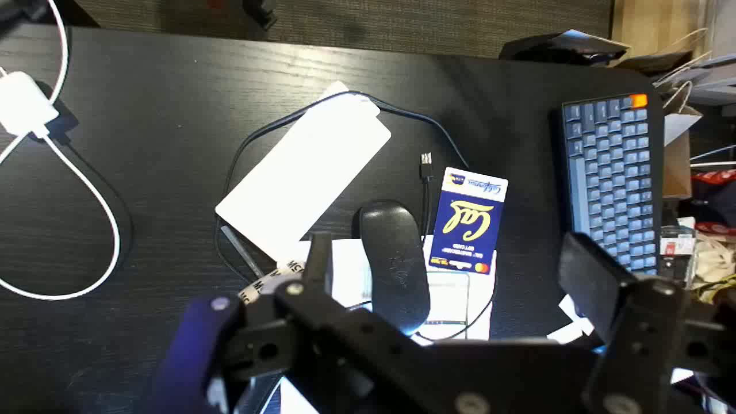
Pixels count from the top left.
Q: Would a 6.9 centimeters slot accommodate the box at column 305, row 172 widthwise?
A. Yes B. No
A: B. No
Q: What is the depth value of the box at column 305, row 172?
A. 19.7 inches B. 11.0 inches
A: A. 19.7 inches
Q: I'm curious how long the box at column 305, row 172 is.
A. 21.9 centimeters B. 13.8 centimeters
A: A. 21.9 centimeters
